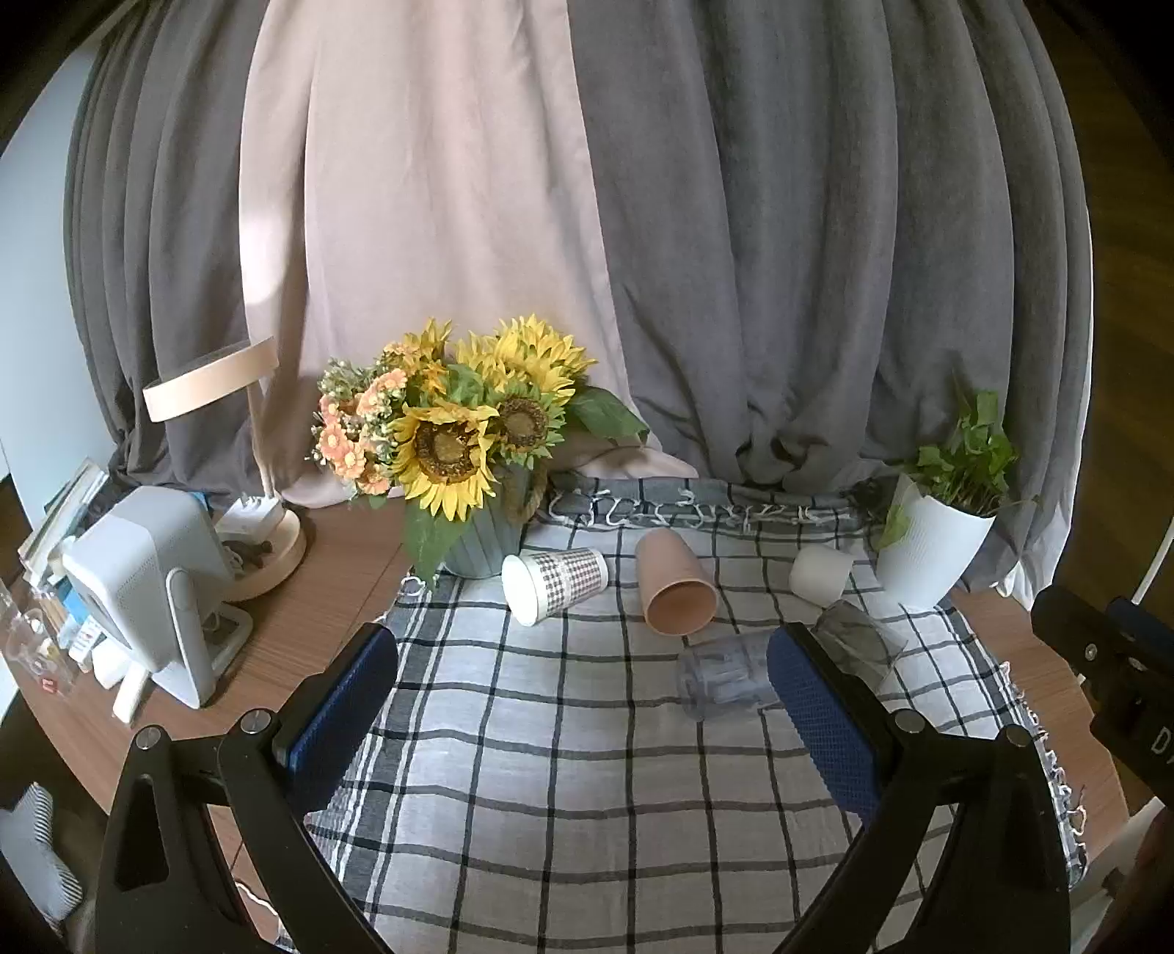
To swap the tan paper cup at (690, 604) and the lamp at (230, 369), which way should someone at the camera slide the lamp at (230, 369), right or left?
right

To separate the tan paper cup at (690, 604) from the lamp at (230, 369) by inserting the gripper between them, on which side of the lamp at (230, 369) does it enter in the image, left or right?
right

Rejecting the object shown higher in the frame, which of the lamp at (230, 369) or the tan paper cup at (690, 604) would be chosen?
the tan paper cup

